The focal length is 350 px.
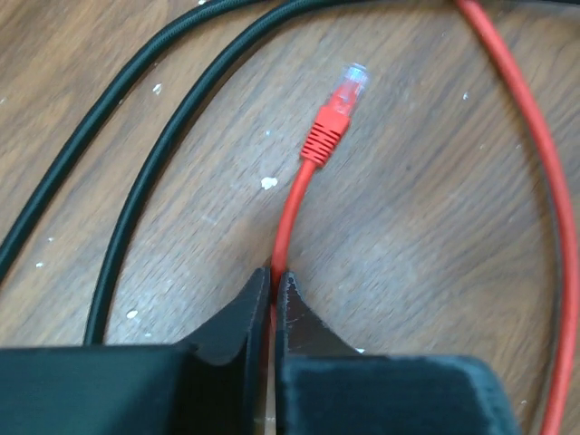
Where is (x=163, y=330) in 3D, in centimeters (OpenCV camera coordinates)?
(-5.7, 4.7, 15.2)

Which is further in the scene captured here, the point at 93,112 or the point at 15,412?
the point at 93,112

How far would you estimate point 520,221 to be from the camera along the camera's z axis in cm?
15.5

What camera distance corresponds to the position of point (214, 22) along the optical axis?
0.148 meters

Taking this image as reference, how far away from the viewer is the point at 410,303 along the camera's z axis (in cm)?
15.5

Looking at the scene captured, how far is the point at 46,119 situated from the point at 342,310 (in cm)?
15.0

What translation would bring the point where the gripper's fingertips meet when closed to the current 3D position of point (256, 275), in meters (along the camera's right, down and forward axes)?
(-0.007, -0.003, -0.013)

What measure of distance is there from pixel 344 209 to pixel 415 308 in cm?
5.4

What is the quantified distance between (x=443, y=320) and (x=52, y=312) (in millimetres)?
170

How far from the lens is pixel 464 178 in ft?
0.504

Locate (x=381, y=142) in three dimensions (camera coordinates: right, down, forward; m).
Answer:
(0.037, -0.033, 0.152)

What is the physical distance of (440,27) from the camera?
0.151m

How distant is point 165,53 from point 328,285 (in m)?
0.120

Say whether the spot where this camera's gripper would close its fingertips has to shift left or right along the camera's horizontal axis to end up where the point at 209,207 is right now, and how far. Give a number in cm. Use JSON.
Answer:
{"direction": "left", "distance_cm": 2.8}

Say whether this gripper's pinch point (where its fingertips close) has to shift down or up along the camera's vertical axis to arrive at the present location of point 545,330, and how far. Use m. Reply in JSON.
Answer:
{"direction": "down", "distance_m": 0.025}

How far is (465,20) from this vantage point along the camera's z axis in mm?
152

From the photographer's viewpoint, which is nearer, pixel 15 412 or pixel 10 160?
pixel 15 412

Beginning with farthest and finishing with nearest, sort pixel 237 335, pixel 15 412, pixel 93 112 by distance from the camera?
1. pixel 93 112
2. pixel 237 335
3. pixel 15 412

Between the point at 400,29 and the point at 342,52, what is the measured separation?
2.7cm

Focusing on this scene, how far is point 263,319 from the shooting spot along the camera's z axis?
0.093 m

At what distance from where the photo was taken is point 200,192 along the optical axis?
150 mm

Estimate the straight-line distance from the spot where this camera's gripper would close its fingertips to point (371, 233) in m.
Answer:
0.045

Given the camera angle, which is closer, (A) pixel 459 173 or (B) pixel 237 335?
(B) pixel 237 335

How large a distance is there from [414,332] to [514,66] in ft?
0.399

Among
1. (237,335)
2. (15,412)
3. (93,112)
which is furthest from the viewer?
(93,112)

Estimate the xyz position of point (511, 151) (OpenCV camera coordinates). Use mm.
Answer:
(95, -30, 154)

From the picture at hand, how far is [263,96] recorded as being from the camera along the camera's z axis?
0.150 m
